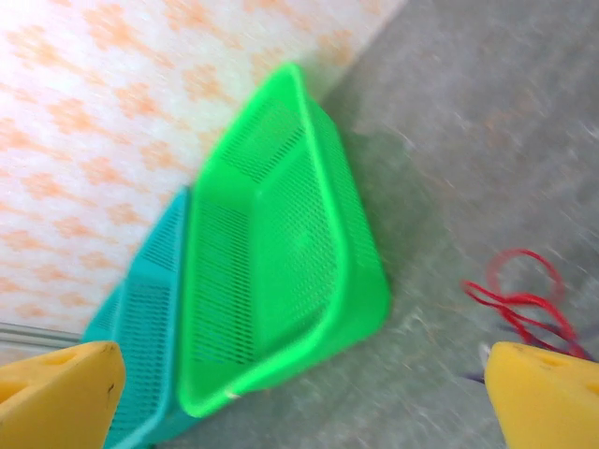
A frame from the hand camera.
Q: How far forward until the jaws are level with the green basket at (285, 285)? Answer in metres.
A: 0.300 m.
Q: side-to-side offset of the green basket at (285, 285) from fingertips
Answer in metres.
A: 0.022 m to the left.
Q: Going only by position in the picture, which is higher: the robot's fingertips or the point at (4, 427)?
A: The robot's fingertips.
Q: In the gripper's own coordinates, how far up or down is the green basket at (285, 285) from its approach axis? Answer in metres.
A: 0.194 m down.
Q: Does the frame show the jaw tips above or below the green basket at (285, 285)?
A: Below.
